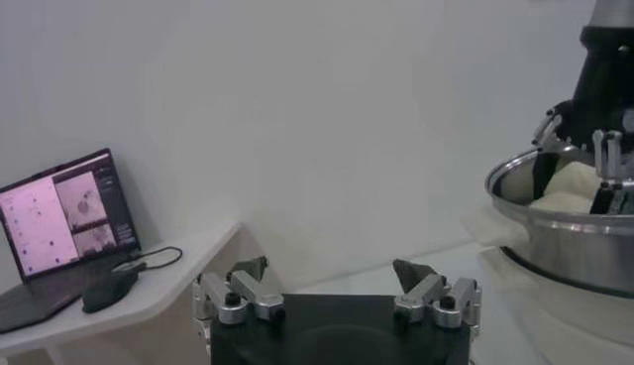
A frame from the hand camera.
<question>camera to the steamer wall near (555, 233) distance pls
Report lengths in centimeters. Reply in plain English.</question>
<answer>The picture puts the steamer wall near (555, 233) at a depth of 29.0 centimeters.</answer>
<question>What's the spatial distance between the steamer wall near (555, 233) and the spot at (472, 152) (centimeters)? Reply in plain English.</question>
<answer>The segment joining the steamer wall near (555, 233) and the spot at (472, 152) has a length of 41.0 centimeters.</answer>
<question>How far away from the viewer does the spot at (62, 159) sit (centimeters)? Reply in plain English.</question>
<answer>Seen from the camera, the spot at (62, 159) lies at a depth of 77.7 centimeters.</answer>
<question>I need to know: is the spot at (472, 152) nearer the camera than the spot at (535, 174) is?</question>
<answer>Nope</answer>
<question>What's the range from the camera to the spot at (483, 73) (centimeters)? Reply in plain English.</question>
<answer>The camera is separated from the spot at (483, 73) by 63.5 centimeters.</answer>
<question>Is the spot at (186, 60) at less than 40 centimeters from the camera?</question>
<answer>Nope</answer>
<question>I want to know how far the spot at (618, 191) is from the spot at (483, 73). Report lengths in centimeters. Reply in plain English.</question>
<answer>The actual distance between the spot at (618, 191) and the spot at (483, 73) is close to 42.0 centimeters.</answer>
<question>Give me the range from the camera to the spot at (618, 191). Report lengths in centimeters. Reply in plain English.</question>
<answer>Along the camera's viewing axis, the spot at (618, 191) is 28.4 centimeters out.</answer>
